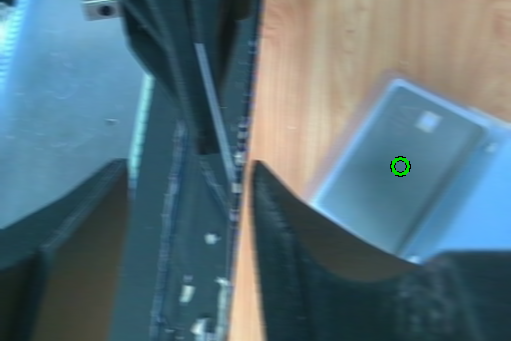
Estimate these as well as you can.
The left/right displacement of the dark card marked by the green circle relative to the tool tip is 0.12 m right.
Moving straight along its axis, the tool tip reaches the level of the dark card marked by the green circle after 0.07 m.
